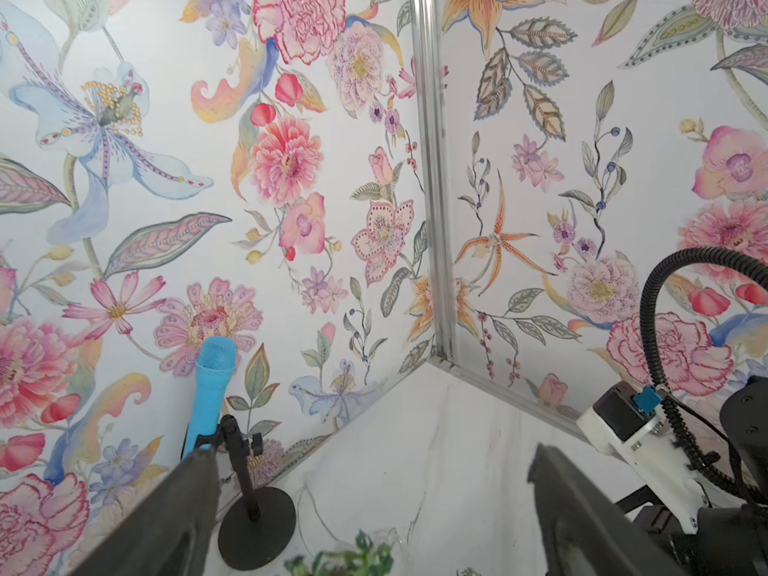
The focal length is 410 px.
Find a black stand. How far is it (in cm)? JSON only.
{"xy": [259, 521], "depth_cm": 59.2}
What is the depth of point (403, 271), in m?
0.840
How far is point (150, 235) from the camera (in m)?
0.512
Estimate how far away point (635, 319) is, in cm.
63.7
